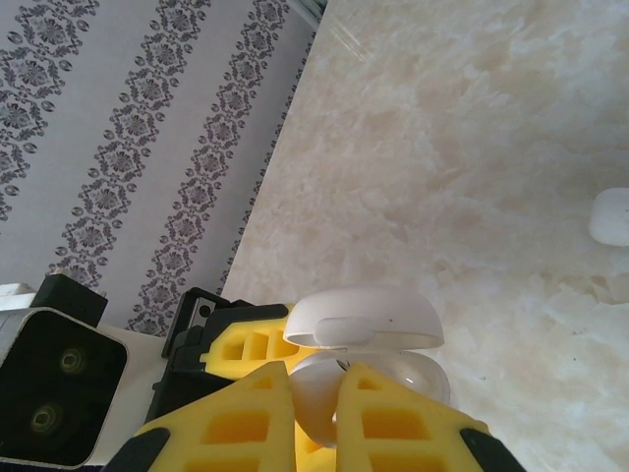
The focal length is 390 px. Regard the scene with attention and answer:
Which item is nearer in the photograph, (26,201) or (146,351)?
(146,351)

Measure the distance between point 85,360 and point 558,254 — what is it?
342 mm

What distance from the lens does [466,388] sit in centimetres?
33.9

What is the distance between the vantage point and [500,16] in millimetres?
432

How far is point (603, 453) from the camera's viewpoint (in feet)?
0.869

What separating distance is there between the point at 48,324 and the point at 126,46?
1.871 ft

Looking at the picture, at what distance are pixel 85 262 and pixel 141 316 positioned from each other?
0.126 meters

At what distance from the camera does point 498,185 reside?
0.375m

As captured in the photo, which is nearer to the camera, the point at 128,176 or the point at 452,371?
the point at 452,371

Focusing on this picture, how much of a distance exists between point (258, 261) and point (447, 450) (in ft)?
1.832

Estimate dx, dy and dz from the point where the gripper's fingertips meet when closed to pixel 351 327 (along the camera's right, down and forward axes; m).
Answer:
(0.009, -0.013, 0.006)

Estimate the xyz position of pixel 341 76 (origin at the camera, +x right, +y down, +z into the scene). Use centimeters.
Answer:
(4.2, -25.7, 60.5)

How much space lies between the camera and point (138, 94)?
581mm

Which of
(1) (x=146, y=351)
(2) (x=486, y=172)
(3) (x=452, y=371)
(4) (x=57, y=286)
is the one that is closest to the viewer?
(4) (x=57, y=286)

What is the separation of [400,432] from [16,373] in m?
0.111

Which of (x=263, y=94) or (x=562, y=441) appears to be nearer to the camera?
(x=562, y=441)

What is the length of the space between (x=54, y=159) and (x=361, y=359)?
1.914ft

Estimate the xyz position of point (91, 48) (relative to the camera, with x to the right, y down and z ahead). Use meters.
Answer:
(-0.310, -0.267, 0.532)

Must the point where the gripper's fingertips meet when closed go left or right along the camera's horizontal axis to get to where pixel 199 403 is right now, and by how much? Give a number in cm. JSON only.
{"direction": "left", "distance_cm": 2.2}

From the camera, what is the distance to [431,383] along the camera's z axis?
0.297 ft

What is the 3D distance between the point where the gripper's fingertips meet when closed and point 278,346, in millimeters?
44

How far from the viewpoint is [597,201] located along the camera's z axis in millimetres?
298

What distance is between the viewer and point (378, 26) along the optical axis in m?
0.580

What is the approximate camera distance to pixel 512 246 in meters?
0.349

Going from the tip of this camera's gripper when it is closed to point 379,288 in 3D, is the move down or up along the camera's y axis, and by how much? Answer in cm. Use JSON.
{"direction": "up", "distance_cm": 2.2}

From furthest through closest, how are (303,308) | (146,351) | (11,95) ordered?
(11,95) > (146,351) > (303,308)

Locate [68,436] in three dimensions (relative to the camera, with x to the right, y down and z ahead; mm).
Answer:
(-79, 63, 123)
